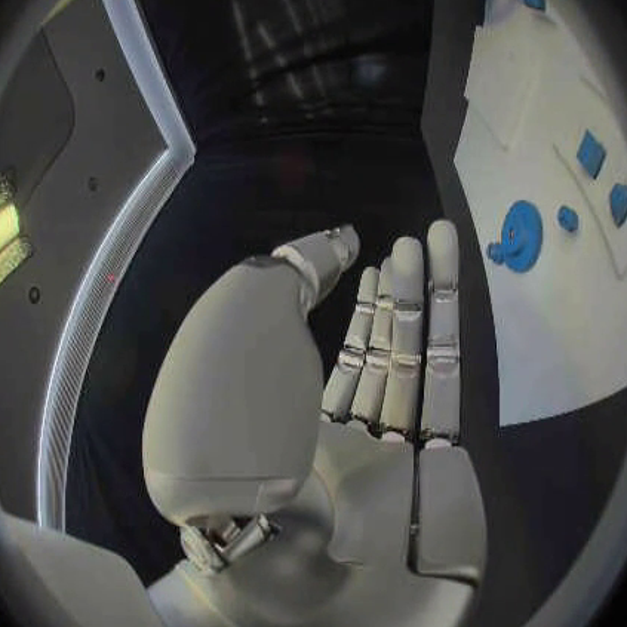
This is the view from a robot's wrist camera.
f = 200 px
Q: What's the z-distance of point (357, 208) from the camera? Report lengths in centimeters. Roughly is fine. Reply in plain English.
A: That's 82 cm.
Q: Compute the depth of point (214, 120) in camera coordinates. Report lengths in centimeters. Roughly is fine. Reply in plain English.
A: Depth: 114 cm.
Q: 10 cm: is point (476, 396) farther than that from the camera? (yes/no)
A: Yes.
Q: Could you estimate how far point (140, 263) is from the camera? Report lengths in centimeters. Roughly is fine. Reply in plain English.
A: Its depth is about 103 cm.
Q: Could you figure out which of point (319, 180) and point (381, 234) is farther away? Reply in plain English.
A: Point (319, 180).
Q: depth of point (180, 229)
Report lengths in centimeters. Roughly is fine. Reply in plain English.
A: 103 cm from the camera.
